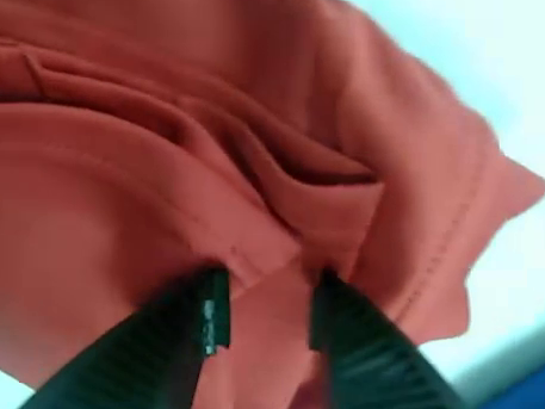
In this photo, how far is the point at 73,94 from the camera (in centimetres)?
11.2

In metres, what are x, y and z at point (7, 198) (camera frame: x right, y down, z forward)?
(-0.059, -0.001, 0.120)

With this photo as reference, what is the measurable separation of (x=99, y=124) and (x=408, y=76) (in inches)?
2.56

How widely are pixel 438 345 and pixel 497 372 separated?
0.80 inches

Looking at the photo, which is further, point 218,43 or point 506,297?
point 506,297

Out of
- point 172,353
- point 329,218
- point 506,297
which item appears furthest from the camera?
point 506,297

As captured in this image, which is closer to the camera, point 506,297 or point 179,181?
point 179,181

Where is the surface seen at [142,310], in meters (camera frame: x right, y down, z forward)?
(-0.027, 0.022, 0.111)

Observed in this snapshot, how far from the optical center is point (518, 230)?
5.44 inches

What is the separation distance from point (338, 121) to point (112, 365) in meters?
0.07

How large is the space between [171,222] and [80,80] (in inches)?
1.40

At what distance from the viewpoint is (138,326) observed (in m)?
0.11

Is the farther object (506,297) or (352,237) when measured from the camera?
(506,297)

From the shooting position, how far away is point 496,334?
150mm

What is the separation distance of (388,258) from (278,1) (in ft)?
0.20

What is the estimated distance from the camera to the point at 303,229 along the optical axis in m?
0.12

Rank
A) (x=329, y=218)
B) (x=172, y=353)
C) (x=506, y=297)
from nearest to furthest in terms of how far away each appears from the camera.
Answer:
1. (x=172, y=353)
2. (x=329, y=218)
3. (x=506, y=297)

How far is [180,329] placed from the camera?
0.350ft

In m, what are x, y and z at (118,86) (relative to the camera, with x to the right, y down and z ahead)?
(-0.032, -0.025, 0.112)

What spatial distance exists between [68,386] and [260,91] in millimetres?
68

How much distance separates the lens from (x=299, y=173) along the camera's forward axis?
119 mm

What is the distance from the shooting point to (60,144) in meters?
0.12

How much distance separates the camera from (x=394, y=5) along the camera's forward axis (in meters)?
0.12
